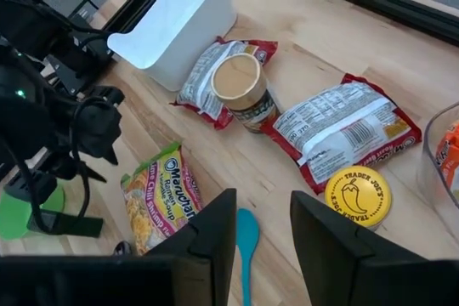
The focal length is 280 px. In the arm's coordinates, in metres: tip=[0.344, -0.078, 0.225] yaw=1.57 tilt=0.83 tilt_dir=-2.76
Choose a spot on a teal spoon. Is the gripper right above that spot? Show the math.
Teal spoon: pixel (247, 223)
Going straight down, the gripper lands at: (328, 245)
Offset right in the picture ≈ -0.093 m
Offset up in the picture ≈ 0.028 m
Picture right, in the arm's axes = (cos(yaw), sin(yaw)) = (cos(1.57), sin(1.57)) = (0.001, 1.000)
Picture up, in the arm's axes = (-sin(yaw), cos(yaw)) = (-1.000, 0.001)
Move = offset right × picture right + offset up × picture up = -0.093 × (0.001, 1.000) + 0.028 × (-1.000, 0.001) = (-0.028, -0.093) m
Target = tip + move = (0.344, -0.078) + (-0.028, -0.093) = (0.316, -0.171) m
Length of the move = √((-0.028)² + (-0.093)²) = 0.097 m
Lined up (within 0.02 m)? 0.097 ≥ 0.02, so no
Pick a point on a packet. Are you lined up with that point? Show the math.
Packet: pixel (345, 128)
Going straight down, the gripper lands at: (328, 245)
Offset right in the picture ≈ 0.037 m
Offset up in the picture ≈ 0.114 m
Picture right, in the arm's axes = (cos(yaw), sin(yaw)) = (cos(1.57), sin(1.57)) = (0.001, 1.000)
Picture up, in the arm's axes = (-sin(yaw), cos(yaw)) = (-1.000, 0.001)
Move = offset right × picture right + offset up × picture up = 0.037 × (0.001, 1.000) + 0.114 × (-1.000, 0.001) = (-0.114, 0.037) m
Target = tip + move = (0.344, -0.078) + (-0.114, 0.037) = (0.230, -0.041) m
Length of the move = √((-0.114)² + 0.037²) = 0.120 m
Lined up (within 0.02 m)? 0.120 ≥ 0.02, so no
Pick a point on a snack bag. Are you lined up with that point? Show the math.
Snack bag: pixel (162, 196)
Going straight down, the gripper lands at: (328, 245)
Offset right in the picture ≈ -0.202 m
Offset up in the picture ≈ 0.065 m
Picture right, in the arm's axes = (cos(yaw), sin(yaw)) = (cos(1.57), sin(1.57)) = (0.001, 1.000)
Picture up, in the arm's axes = (-sin(yaw), cos(yaw)) = (-1.000, 0.001)
Move = offset right × picture right + offset up × picture up = -0.202 × (0.001, 1.000) + 0.065 × (-1.000, 0.001) = (-0.065, -0.202) m
Target = tip + move = (0.344, -0.078) + (-0.065, -0.202) = (0.279, -0.280) m
Length of the move = √((-0.065)² + (-0.202)²) = 0.212 m
Lined up (within 0.02 m)? 0.212 ≥ 0.02, so no
